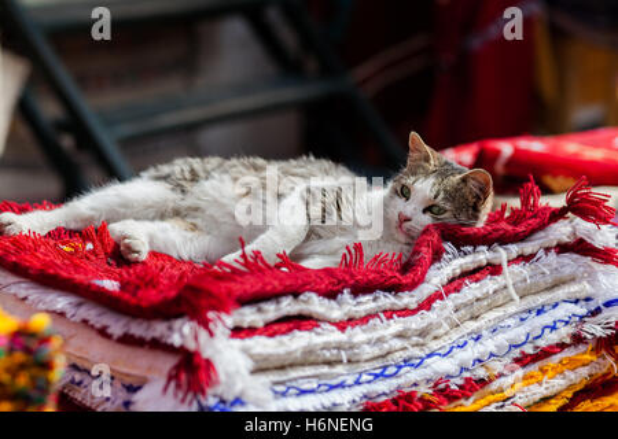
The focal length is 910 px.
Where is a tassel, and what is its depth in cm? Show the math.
Pixel: (191, 376)
Edges: (164, 391), (213, 365)
Size in pixels = √((213 - 164)² + (391 - 365)²) = 55 px
True size ≈ 4.5 cm
Depth = focal length · true size / size in pixels = 910 · 4.5 / 55 = 74.5 cm
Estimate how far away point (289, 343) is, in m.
0.784
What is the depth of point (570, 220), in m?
0.960
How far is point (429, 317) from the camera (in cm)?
85.5
